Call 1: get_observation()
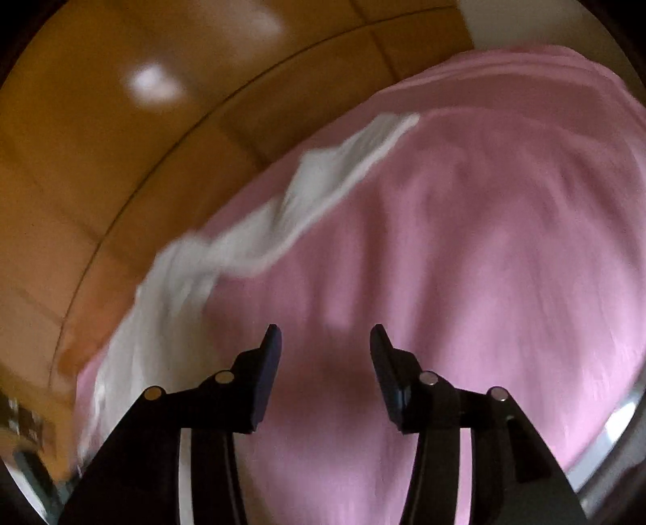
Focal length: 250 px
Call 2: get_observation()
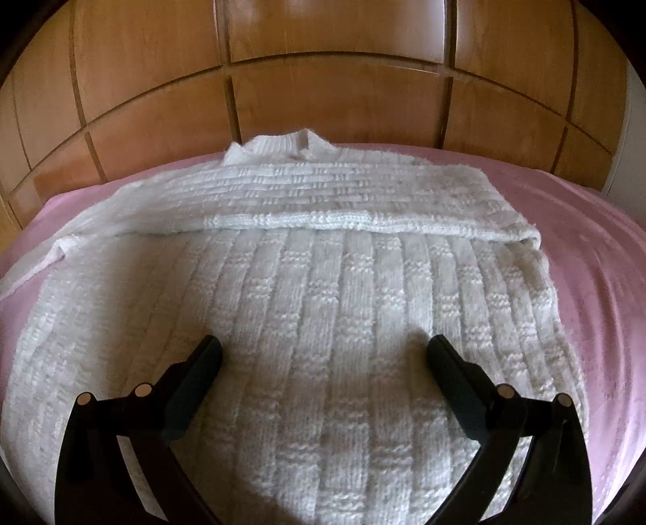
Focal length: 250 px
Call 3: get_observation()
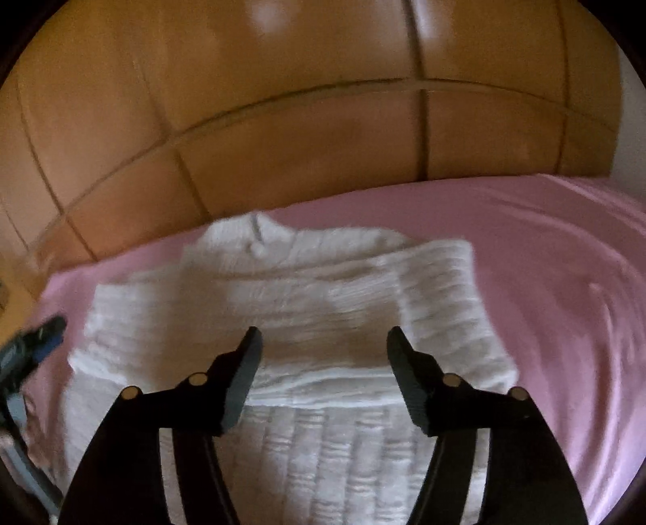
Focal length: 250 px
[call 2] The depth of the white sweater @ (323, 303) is 14 centimetres.
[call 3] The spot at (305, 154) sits 37 centimetres from the camera.
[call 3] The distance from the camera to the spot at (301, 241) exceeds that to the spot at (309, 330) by 10 centimetres.
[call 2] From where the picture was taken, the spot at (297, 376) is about 11 centimetres away.
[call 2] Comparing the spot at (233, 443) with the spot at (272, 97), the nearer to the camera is the spot at (233, 443).
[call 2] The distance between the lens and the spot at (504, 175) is 33 centimetres.
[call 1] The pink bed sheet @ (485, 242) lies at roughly 12 centimetres from the camera.
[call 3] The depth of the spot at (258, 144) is 35 centimetres.
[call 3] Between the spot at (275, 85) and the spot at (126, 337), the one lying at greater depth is the spot at (275, 85).
